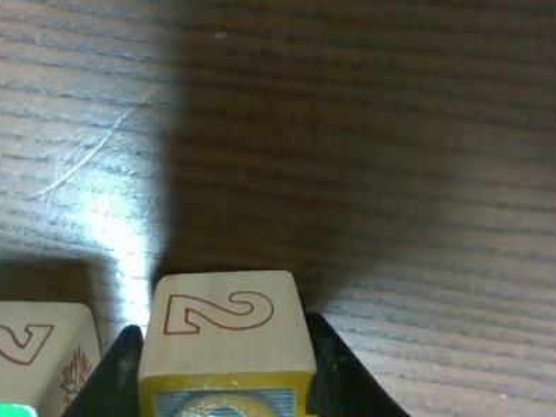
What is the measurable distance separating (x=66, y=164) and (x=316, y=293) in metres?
0.06

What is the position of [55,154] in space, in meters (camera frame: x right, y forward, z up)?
(-0.045, 0.087, 0.011)

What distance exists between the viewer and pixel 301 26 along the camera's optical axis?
0.266 feet

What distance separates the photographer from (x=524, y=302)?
106mm

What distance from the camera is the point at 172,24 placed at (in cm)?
7.9

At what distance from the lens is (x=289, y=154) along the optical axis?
0.09m

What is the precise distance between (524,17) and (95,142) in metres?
0.08

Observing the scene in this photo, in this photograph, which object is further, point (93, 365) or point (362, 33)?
point (93, 365)

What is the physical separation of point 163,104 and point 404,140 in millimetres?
46

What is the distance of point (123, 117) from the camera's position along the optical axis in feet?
0.28

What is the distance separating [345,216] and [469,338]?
0.04 metres

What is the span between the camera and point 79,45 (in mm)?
80

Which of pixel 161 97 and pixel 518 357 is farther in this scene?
pixel 518 357

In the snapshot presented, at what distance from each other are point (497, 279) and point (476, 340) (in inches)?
0.63

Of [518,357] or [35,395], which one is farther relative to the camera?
[518,357]

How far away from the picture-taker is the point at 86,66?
0.08m

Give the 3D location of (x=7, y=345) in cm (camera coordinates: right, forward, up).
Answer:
(-5.7, 8.9, -2.9)

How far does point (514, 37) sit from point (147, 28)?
0.06 metres

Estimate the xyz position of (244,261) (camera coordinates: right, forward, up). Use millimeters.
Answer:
(-8, 99, -11)

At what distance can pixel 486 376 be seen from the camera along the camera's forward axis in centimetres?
11.5

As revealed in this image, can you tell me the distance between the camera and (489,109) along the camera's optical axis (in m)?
0.09
